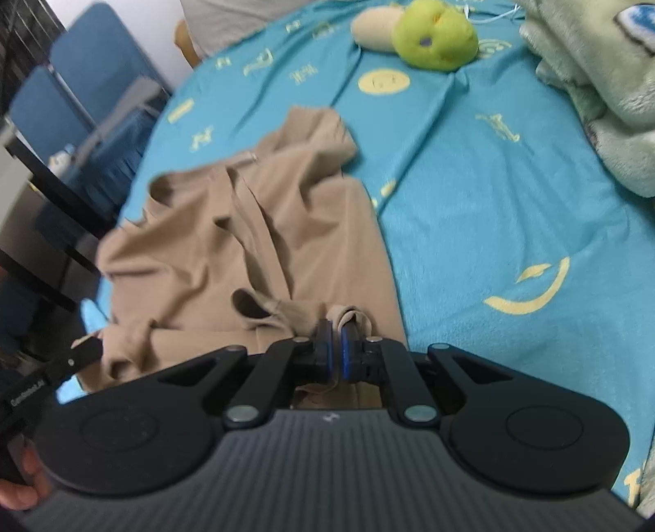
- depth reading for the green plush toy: 0.297 m.
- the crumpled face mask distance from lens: Not found.
